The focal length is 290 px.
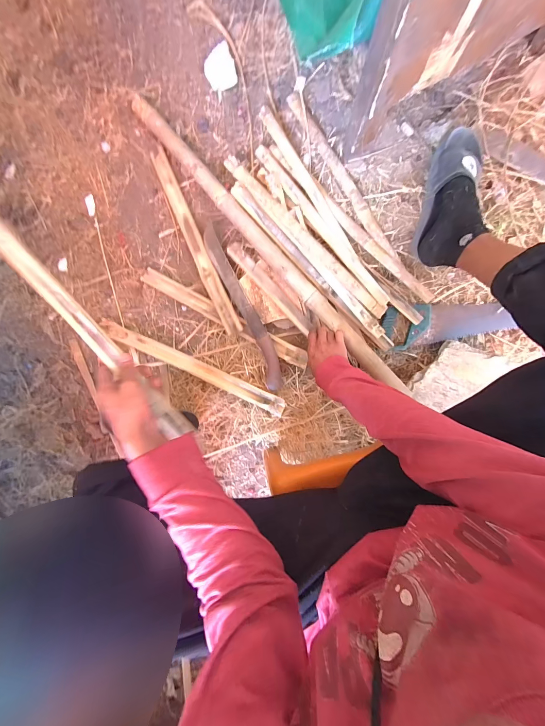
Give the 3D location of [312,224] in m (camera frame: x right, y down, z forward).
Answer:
(0.089, -0.309, 0.645)

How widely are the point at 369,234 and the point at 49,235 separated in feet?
2.641

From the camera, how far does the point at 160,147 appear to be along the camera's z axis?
2.305 ft

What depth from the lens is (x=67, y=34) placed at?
706 mm

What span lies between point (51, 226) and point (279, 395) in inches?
29.15

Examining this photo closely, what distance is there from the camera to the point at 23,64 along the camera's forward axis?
72.6cm

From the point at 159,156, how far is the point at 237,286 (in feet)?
1.223

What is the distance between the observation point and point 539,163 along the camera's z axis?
0.600m

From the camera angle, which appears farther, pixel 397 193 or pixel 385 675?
pixel 397 193

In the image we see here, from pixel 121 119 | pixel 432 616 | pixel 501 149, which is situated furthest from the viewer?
pixel 121 119

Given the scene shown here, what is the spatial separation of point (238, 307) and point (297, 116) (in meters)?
0.447

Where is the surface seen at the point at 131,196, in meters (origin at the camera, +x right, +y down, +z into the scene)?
(-0.355, -0.420, 0.728)

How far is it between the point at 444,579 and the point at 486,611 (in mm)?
34

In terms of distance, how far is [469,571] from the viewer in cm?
21.0

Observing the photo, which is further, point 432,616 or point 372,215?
point 372,215

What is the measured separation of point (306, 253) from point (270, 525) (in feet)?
1.743

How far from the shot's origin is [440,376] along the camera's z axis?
2.006 ft

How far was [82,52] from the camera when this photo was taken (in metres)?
0.705

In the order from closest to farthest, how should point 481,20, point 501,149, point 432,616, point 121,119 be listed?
point 432,616 → point 481,20 → point 501,149 → point 121,119

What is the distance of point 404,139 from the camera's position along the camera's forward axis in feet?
2.129

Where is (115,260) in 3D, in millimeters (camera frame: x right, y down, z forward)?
(-400, -262, 738)

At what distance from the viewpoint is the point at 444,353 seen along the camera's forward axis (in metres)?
0.618

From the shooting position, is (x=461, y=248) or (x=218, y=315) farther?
(x=218, y=315)
